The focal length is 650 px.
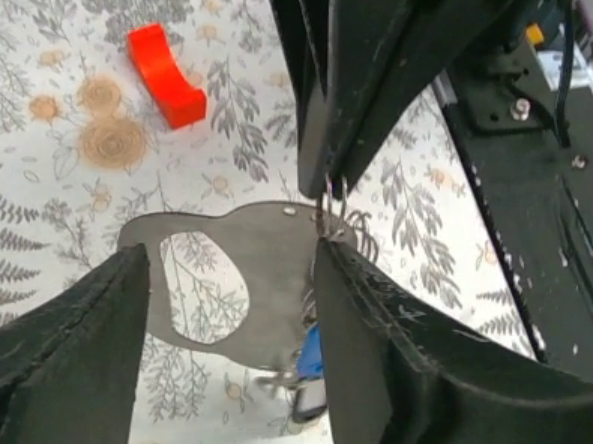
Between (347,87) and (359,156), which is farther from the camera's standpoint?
(359,156)

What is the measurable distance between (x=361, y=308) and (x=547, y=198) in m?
0.383

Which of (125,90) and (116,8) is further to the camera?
(116,8)

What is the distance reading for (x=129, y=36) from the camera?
1.431 ft

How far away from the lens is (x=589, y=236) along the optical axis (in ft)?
1.445

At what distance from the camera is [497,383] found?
0.241ft

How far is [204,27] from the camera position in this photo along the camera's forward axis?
480mm

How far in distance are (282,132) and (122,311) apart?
347mm

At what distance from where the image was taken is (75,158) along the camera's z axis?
0.410 meters

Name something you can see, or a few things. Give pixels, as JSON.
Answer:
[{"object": "flat grey keyring", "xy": [278, 275]}]

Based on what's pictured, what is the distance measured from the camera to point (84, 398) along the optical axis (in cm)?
8.5

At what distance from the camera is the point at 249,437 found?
348mm

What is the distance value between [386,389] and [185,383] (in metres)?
0.303

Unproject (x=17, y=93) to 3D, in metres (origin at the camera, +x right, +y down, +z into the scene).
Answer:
(-0.194, -0.089, 0.426)

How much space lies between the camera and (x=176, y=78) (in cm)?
44.3

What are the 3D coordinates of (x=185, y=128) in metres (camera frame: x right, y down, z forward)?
(-0.077, -0.064, 0.434)

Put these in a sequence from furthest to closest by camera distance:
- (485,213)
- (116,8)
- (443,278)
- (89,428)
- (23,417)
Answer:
1. (116,8)
2. (485,213)
3. (443,278)
4. (89,428)
5. (23,417)

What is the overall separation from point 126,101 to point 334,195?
284 millimetres
